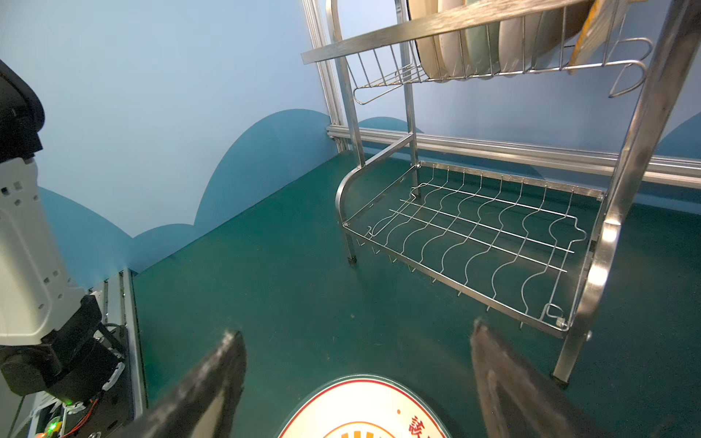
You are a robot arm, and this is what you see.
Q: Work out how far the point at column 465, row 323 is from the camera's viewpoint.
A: 0.333 meters
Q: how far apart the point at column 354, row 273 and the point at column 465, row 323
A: 0.192 meters
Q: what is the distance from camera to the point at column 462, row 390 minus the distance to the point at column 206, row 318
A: -0.158 meters
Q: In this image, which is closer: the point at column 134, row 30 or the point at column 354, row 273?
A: the point at column 354, row 273
